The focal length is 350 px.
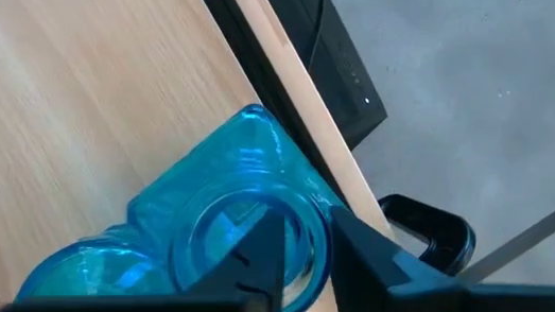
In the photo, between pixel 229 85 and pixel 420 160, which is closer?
pixel 229 85

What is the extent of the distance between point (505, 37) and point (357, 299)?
1.441m

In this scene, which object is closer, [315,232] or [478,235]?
[315,232]

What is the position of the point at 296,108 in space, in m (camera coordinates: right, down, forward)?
(0.014, -0.034, 0.250)

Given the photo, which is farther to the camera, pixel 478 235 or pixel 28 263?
pixel 478 235

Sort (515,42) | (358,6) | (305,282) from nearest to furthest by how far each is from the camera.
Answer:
(305,282) < (358,6) < (515,42)

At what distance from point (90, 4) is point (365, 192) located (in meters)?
0.223

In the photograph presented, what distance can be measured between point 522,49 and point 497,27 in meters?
0.126

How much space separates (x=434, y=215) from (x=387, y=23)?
3.296 ft

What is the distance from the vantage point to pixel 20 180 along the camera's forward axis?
0.666 ft

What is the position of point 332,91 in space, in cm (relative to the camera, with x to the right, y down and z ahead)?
(9.4, -10.9, 59.3)

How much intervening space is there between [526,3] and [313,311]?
1.419 m

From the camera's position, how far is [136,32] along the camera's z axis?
209 millimetres

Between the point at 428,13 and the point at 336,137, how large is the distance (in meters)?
1.109

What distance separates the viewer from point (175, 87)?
0.213m

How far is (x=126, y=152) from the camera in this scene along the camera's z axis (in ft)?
0.692

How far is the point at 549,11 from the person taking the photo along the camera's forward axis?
1225 mm

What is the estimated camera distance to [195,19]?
8.38 inches

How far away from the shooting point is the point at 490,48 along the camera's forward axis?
119.8 centimetres

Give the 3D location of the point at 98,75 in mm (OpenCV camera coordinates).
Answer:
(-108, -48, 207)

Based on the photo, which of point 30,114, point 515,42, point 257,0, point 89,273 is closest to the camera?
point 89,273

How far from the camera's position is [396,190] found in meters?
1.171

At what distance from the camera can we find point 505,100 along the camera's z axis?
121.6 centimetres
